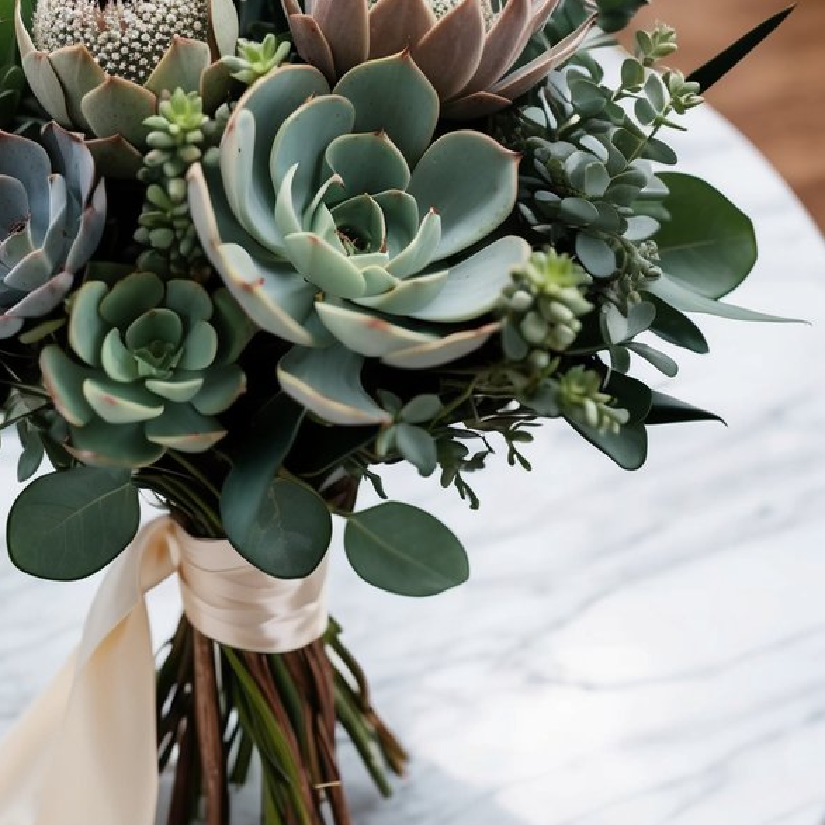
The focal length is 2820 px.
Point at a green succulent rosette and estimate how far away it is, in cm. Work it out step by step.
Location: (357, 229)
Endpoints: (288, 68), (415, 366)
Apparent span = √((415 − 288)² + (366 − 68)²) = 324 px
Real span ≈ 10.2 cm
Distance from the camera = focal length × real span / apparent span = 2820 × 10.2 / 324 = 88.8 cm
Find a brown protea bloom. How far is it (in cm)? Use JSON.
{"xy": [426, 4], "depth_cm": 92.1}
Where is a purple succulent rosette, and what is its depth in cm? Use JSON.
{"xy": [7, 234], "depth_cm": 93.5}
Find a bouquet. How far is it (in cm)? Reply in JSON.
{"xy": [255, 232], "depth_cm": 88.1}
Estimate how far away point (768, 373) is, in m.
1.31
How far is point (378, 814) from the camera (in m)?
1.15
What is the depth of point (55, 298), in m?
0.90
